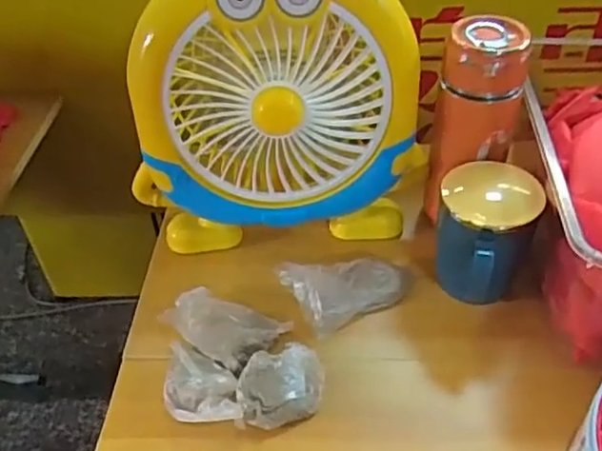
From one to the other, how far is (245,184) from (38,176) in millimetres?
509

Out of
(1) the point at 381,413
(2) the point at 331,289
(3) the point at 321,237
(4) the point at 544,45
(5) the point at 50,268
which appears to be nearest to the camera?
(1) the point at 381,413

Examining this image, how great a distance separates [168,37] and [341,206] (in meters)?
0.21

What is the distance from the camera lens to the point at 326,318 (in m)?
0.53

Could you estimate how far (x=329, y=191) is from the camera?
0.56 m

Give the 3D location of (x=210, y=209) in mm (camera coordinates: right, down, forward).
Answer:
(-82, -14, 566)

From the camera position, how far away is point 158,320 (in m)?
0.53

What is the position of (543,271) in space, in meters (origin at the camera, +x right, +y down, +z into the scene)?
(0.204, 0.039, 0.525)

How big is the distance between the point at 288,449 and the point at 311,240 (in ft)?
0.69

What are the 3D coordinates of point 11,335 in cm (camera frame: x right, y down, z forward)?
(-54.0, 20.5, 116.3)

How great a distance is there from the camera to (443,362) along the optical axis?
1.647ft

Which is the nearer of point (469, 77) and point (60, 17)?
point (469, 77)

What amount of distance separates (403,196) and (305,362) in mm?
208

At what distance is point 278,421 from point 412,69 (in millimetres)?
297

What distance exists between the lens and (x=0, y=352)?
3.732 feet

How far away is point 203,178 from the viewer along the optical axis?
54.4cm

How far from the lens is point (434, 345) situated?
51.2 centimetres

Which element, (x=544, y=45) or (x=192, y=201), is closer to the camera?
(x=192, y=201)

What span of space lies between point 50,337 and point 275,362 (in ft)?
2.71

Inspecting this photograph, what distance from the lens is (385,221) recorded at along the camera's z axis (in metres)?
0.59

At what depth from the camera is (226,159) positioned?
1.762 feet

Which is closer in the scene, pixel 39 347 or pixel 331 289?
pixel 331 289

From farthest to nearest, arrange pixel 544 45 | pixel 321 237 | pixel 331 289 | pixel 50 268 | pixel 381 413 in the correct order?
1. pixel 50 268
2. pixel 544 45
3. pixel 321 237
4. pixel 331 289
5. pixel 381 413
